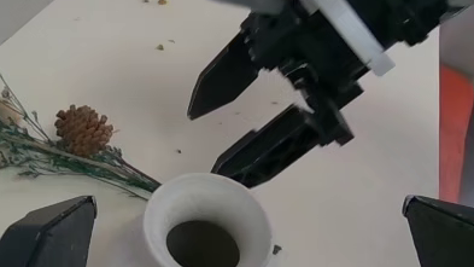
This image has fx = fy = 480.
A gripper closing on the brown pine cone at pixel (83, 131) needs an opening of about 1.5 inches.
